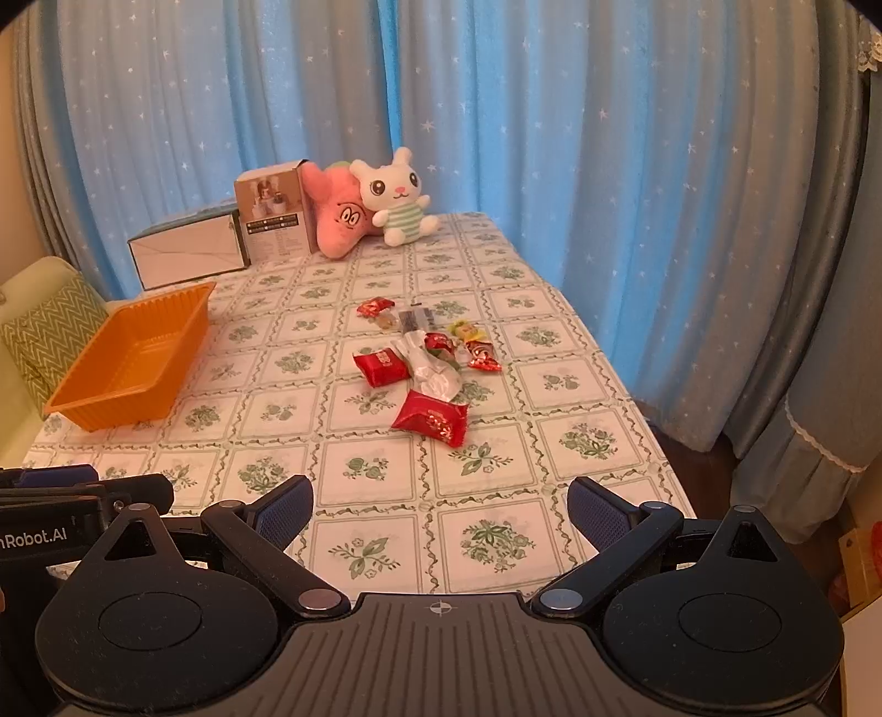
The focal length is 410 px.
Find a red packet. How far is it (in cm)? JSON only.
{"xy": [431, 417], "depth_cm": 37.0}
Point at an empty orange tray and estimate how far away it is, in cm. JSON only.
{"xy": [133, 359], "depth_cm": 53.8}
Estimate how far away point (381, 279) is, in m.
0.652
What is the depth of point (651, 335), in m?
1.160
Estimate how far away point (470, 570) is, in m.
0.281
